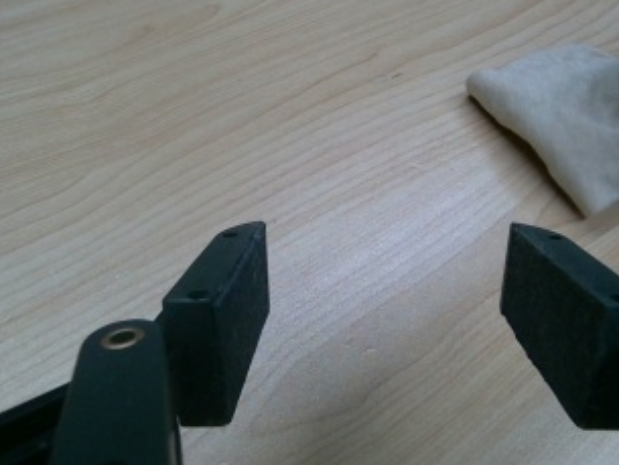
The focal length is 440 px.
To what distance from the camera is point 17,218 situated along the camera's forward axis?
18.4cm

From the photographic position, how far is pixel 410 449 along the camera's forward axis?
0.13 meters

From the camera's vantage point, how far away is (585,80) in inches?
7.25

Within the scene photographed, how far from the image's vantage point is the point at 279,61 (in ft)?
0.77

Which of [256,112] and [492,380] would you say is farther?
[256,112]

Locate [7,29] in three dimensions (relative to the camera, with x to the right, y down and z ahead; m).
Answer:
(-0.169, -0.114, 0.260)

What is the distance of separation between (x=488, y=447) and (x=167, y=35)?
25.3 cm

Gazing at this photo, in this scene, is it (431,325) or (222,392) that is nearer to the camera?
(222,392)

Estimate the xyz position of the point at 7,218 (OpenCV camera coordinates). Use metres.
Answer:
(-0.120, -0.006, 0.185)

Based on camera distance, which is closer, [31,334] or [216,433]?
[216,433]

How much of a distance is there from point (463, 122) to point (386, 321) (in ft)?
0.36

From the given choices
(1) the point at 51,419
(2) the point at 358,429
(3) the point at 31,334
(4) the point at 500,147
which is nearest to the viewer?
(1) the point at 51,419

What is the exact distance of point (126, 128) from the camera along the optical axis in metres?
0.21

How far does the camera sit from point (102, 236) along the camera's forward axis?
17.7 cm

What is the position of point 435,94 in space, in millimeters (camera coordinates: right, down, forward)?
(63, -69, 216)

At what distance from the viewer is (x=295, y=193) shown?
0.18 metres

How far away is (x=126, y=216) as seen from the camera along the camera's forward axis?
182mm

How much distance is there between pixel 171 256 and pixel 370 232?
0.08m

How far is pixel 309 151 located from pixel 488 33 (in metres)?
0.14

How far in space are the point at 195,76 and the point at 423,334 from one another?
172 millimetres

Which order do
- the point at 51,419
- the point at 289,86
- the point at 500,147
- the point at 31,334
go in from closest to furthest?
the point at 51,419 → the point at 31,334 → the point at 500,147 → the point at 289,86

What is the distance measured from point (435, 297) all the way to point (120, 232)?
0.403 ft

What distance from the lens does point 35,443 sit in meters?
0.06
